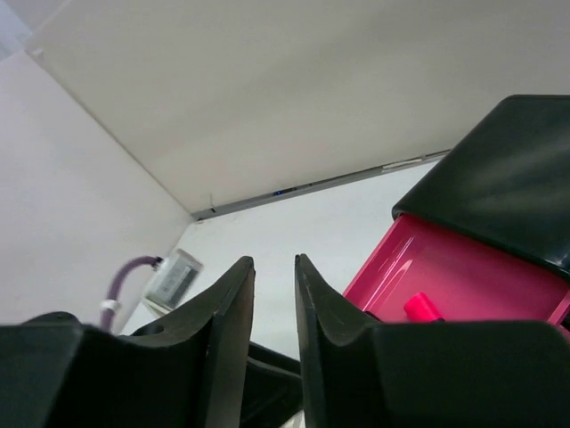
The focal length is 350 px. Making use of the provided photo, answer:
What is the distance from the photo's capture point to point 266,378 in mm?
276

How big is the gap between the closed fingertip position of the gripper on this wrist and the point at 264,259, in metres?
0.584

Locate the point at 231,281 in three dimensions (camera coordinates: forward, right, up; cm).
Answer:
(11.1, -1.8, -2.0)

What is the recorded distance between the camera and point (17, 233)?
2.322 ft

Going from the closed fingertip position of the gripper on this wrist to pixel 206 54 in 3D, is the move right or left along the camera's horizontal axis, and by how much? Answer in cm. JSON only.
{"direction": "left", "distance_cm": 15.3}

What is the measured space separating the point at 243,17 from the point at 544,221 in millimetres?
573

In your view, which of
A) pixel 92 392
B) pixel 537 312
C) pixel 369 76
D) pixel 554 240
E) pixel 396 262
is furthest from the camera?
pixel 369 76

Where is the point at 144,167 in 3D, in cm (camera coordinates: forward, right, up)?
(97.3, -39.4, 13.7)

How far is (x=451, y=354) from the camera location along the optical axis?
31 millimetres

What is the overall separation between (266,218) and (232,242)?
0.326ft

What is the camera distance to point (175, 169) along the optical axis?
3.121 feet

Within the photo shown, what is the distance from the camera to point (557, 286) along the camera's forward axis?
26.9 cm

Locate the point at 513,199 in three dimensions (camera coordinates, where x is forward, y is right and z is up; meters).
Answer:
(0.289, 0.188, 0.014)

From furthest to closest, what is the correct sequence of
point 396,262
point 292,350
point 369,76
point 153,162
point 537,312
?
1. point 153,162
2. point 369,76
3. point 292,350
4. point 396,262
5. point 537,312

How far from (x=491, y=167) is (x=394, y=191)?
338 millimetres

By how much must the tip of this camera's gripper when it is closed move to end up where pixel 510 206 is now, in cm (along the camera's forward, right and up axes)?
(13.7, 18.9, 2.8)

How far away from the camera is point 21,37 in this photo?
2.532 ft

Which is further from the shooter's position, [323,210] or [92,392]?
[323,210]

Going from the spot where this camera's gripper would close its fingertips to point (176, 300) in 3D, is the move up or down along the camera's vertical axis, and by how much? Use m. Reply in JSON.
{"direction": "down", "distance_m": 0.045}

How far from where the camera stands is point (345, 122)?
2.343ft

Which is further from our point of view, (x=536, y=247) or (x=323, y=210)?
(x=323, y=210)

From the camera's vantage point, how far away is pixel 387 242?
373mm

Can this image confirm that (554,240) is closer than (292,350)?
Yes

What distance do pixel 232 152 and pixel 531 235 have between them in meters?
0.690

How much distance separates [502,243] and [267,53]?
0.544 m

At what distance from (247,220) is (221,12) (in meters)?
0.458

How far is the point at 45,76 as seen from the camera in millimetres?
804
